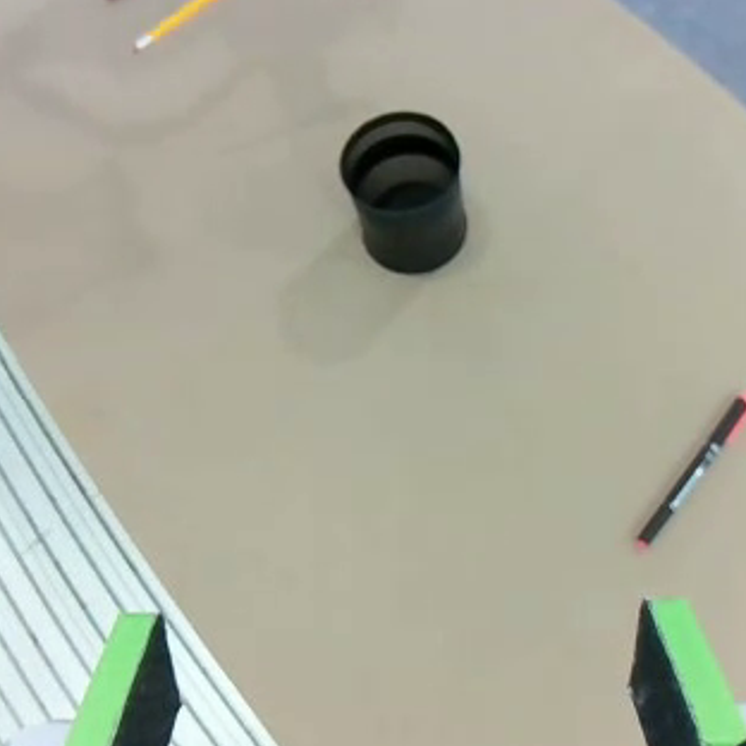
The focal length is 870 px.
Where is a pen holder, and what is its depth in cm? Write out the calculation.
Location: (398, 156)
Opposite edges: (388, 116), (427, 272)
Size in pixels = √((427 - 388)² + (272 - 116)²) = 161 px
Actual size ≈ 11.9 cm
Distance from the camera = focal length × actual size / size in pixels = 870 × 11.9 / 161 = 64.3 cm
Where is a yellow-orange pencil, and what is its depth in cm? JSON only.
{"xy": [147, 39], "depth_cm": 72.4}
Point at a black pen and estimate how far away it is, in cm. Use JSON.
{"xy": [737, 414], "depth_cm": 58.3}
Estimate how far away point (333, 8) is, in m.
0.746
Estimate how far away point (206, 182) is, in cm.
70.4
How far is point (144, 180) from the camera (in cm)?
71.2
